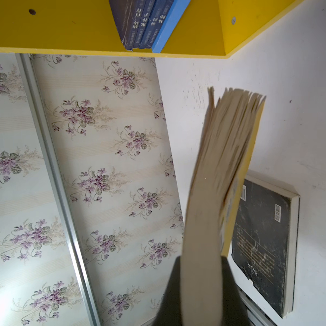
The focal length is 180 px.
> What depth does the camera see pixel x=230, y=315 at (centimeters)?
5.9
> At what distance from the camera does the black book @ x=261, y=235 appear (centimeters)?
28.9
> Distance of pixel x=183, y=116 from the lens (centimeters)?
55.1
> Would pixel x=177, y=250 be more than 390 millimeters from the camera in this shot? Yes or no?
yes
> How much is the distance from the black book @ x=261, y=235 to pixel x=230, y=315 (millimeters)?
282
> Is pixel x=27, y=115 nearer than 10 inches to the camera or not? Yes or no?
no
